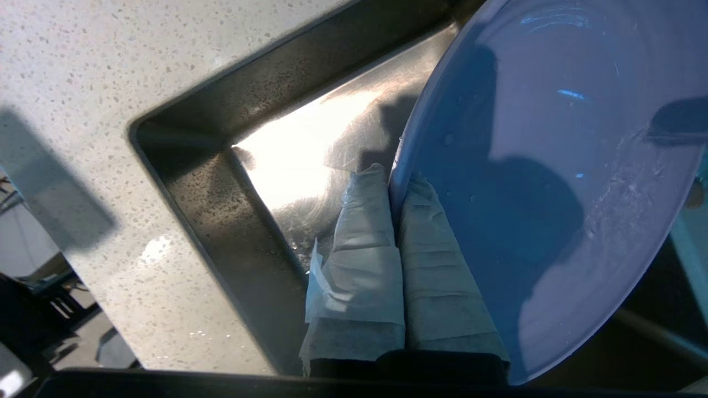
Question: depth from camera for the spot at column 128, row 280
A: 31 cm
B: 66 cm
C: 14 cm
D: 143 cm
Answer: A

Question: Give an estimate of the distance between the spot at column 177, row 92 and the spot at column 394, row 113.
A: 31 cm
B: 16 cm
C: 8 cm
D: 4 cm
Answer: A

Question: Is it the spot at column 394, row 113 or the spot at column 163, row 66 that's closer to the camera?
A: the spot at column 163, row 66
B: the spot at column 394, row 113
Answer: A

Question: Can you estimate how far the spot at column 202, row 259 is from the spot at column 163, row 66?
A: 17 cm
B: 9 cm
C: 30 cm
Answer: A

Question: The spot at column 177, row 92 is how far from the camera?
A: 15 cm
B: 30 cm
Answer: B

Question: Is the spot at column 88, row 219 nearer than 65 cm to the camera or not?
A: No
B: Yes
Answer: B

